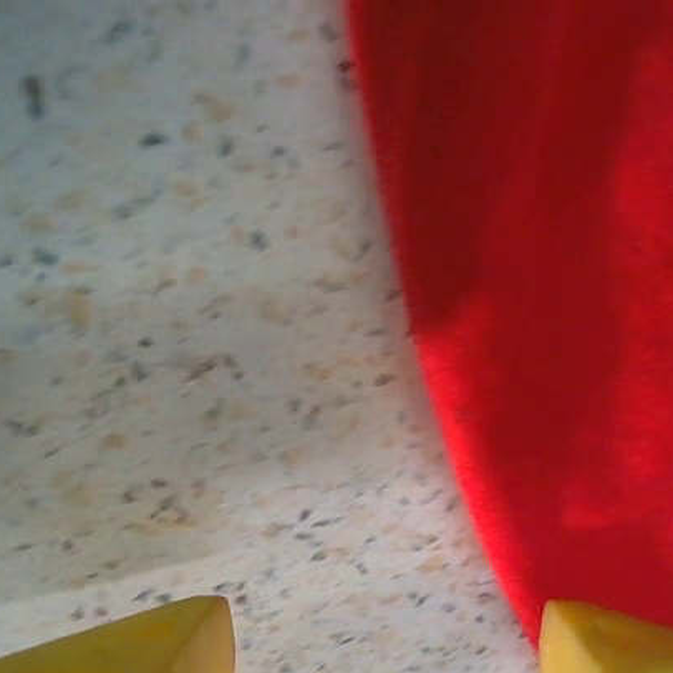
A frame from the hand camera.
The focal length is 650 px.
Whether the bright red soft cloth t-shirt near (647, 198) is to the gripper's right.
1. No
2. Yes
2
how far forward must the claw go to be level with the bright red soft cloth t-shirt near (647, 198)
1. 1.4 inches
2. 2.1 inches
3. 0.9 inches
1
